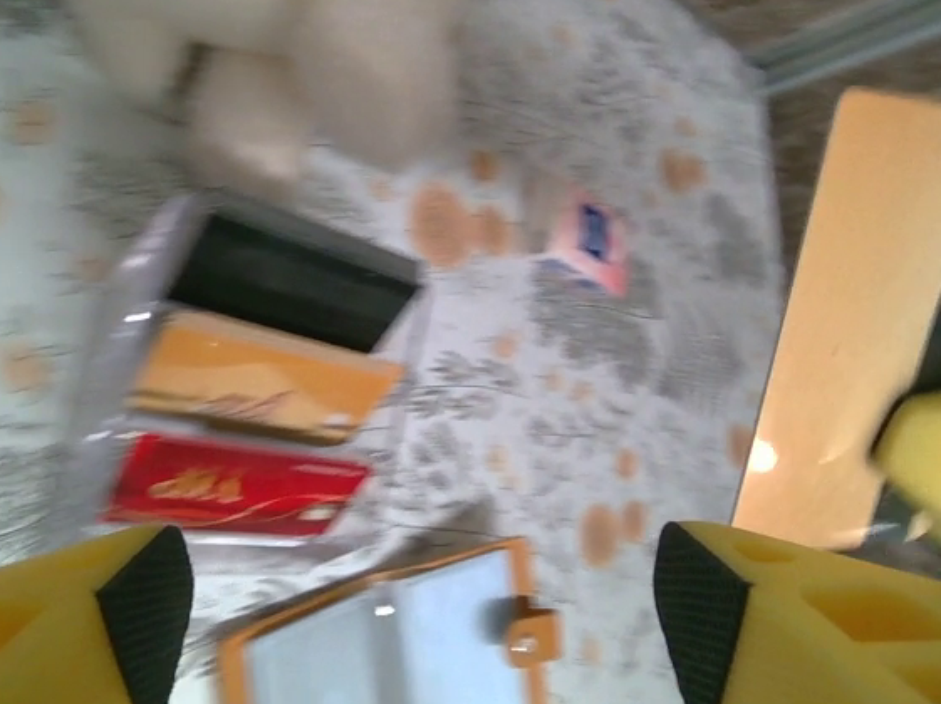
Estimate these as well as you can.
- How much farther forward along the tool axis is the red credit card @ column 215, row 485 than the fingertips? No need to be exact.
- approximately 103mm
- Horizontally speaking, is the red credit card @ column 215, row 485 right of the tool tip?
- no
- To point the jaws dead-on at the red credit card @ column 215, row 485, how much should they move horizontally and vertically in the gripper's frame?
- left by 68mm, down by 76mm
